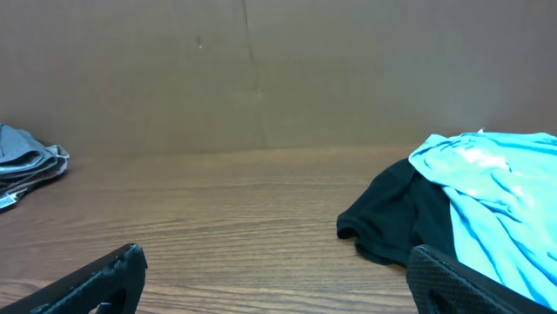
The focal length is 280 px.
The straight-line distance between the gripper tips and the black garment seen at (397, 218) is 30.8 cm.
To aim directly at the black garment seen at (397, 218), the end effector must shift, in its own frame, down.
